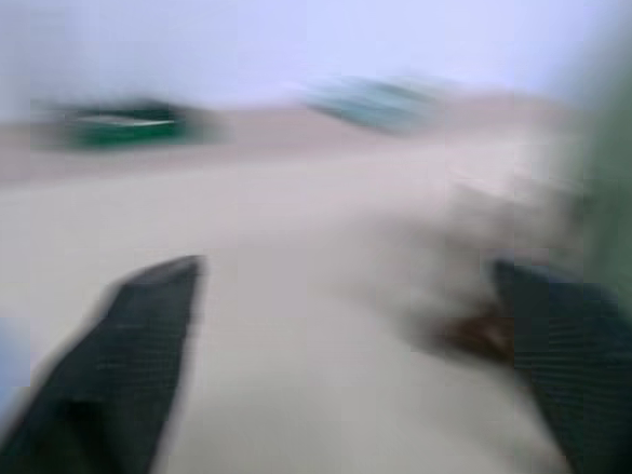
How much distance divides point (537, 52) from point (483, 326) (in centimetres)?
79.4

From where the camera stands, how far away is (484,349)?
9.07 inches

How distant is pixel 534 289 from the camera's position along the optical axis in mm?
84

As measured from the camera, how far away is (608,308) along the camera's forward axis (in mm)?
70

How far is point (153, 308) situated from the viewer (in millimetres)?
71

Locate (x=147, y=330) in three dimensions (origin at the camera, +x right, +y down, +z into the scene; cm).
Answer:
(-2.7, 1.5, 6.8)

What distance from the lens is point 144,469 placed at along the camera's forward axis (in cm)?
6.9

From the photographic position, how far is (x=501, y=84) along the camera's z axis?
82.9cm

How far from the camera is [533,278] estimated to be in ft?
0.275

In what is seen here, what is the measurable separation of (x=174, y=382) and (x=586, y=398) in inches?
2.81

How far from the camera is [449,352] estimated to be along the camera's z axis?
0.240 metres

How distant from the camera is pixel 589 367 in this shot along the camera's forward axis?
6.8 cm

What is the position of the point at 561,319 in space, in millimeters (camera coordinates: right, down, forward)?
(43, 14, 75)

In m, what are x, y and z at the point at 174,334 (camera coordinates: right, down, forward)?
(-0.027, 0.019, 0.082)
